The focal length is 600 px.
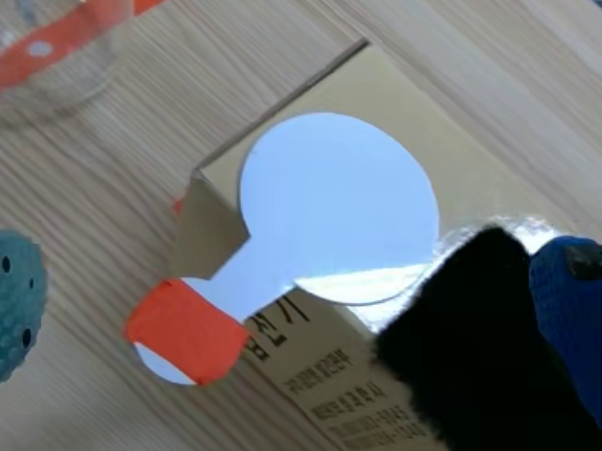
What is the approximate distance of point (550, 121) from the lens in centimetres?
40.7

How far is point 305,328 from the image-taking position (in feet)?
0.687

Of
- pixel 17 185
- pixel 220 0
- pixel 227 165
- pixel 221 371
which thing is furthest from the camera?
pixel 220 0

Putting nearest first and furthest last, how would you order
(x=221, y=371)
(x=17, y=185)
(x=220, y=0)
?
(x=221, y=371)
(x=17, y=185)
(x=220, y=0)

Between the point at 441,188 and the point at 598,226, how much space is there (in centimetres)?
21.1

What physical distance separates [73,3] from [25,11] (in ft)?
0.064

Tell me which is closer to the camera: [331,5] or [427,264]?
[427,264]

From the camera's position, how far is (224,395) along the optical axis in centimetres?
27.1

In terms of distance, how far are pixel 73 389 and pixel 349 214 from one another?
14.3cm

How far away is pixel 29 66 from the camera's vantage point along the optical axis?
267mm

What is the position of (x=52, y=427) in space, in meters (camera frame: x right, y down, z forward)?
(-0.101, 0.083, 0.247)

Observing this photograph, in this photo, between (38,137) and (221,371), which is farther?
(38,137)

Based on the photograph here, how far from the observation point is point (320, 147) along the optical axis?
0.693 feet

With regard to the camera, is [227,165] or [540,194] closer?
[227,165]

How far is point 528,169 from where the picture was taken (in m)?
0.382

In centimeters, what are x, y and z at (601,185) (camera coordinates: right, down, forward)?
(20.6, -2.8, 39.5)

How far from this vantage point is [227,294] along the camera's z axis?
0.180m

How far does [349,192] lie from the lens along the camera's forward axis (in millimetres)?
208

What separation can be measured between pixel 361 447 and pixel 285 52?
0.768 feet

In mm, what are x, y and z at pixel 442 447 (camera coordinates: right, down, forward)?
(44, 68, 179)

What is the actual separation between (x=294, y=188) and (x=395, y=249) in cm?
4.0

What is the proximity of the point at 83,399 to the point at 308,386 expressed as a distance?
96 millimetres

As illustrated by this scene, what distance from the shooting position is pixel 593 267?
0.313ft
